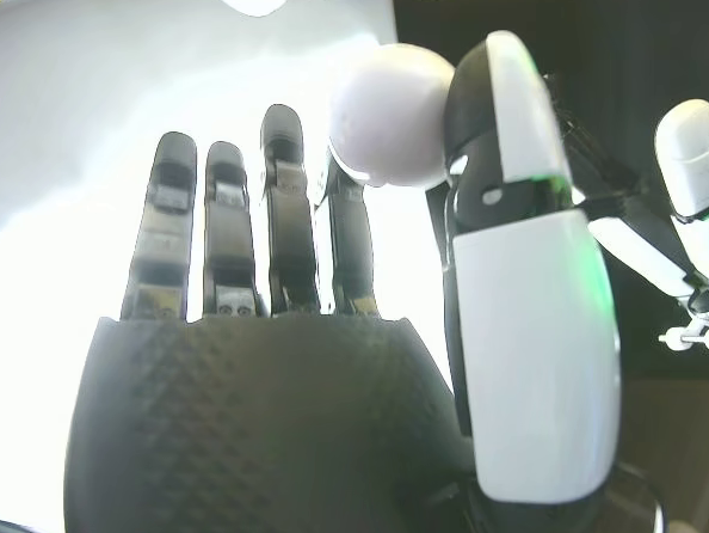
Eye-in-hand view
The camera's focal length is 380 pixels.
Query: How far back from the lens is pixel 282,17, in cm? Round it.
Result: Close to 36 cm.
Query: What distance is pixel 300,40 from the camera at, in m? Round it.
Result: That's 0.38 m.
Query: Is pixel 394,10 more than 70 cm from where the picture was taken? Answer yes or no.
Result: no
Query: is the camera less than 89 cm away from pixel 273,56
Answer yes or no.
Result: yes
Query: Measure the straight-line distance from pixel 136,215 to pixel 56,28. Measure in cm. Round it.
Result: Close to 14 cm.
